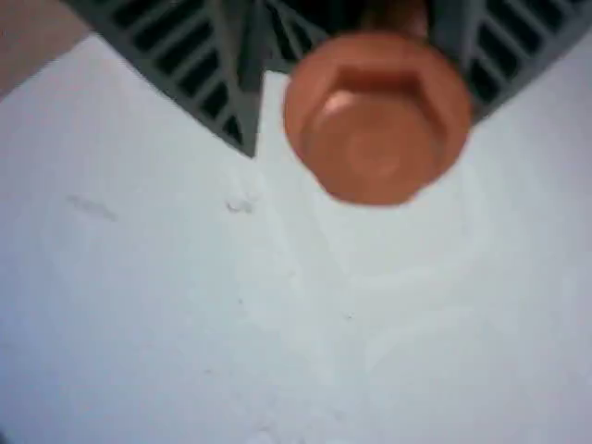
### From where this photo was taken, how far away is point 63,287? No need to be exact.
Seen from the camera, point 63,287 lies at a depth of 238mm.

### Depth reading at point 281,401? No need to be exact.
From the lens, point 281,401 is about 267mm away.

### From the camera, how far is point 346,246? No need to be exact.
Looking through the camera, point 346,246 is about 287mm away.

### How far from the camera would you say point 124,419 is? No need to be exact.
From where the picture was taken, point 124,419 is about 241mm away.

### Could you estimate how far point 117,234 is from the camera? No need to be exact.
From where the picture was taken, point 117,234 is about 248mm away.

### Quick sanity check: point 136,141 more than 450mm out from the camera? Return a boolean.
False

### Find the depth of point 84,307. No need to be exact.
The distance from the camera to point 84,307 is 240mm.

